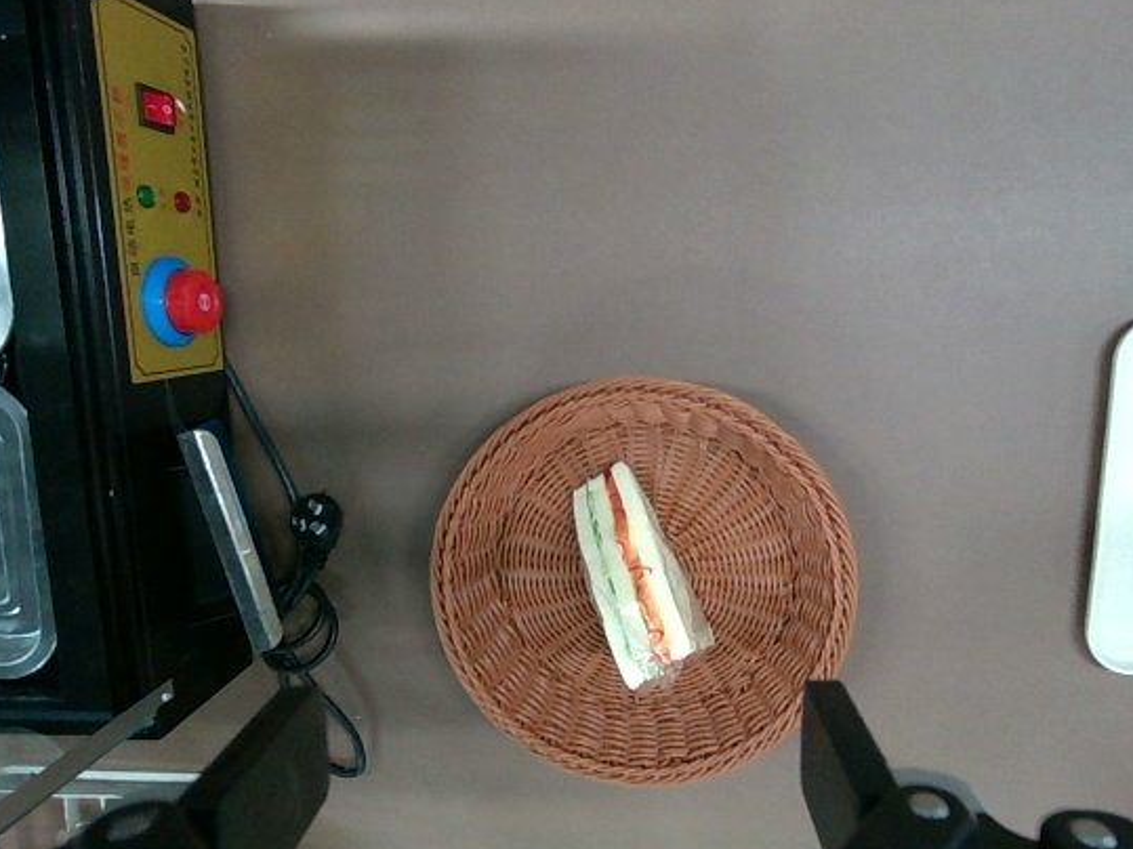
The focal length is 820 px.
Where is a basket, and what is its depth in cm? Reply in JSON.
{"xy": [755, 526], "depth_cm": 58.5}
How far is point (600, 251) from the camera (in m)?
0.58
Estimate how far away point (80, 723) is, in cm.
50.0
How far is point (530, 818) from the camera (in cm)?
65.0
